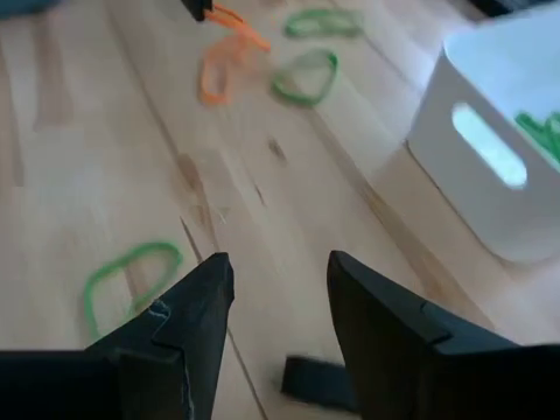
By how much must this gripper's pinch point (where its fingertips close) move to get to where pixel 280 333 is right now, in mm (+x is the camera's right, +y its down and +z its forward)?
(-2, 52, 105)

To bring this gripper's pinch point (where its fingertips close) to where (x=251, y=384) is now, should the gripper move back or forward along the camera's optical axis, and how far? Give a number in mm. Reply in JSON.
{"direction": "forward", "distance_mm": 90}

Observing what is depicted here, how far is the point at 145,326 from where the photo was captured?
0.207ft

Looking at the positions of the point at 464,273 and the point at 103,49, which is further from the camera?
the point at 103,49

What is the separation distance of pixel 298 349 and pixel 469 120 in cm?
16.8

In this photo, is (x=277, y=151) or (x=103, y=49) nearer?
(x=277, y=151)

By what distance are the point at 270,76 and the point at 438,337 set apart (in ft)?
0.964

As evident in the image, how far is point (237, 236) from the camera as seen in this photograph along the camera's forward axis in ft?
0.797

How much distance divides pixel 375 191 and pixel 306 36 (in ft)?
0.578

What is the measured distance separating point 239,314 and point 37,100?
0.233 metres

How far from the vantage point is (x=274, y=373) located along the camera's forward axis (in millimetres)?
204

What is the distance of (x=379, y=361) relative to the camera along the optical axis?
0.253ft

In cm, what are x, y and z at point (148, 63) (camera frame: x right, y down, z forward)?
(-11.3, -12.6, 31.8)

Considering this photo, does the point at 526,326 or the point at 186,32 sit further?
the point at 186,32

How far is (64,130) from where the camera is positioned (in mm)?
273

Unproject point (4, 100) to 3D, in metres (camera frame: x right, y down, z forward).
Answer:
(-0.218, -0.086, 0.281)

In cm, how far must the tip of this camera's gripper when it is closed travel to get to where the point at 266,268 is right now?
12.6

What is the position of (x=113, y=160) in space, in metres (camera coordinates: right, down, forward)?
(-0.119, -0.036, 0.263)

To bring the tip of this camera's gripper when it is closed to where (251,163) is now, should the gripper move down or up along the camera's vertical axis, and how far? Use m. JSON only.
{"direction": "up", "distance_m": 0.051}

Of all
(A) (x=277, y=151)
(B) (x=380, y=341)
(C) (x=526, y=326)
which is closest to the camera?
(B) (x=380, y=341)

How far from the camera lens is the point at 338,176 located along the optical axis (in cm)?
27.6

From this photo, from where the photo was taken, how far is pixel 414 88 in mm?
333

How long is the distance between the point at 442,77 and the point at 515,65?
0.105 meters

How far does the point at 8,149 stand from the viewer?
0.258 m

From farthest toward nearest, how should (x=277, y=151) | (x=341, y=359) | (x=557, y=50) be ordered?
(x=557, y=50) > (x=277, y=151) > (x=341, y=359)

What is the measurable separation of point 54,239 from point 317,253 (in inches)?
6.56

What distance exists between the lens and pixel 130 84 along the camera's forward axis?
0.993 ft
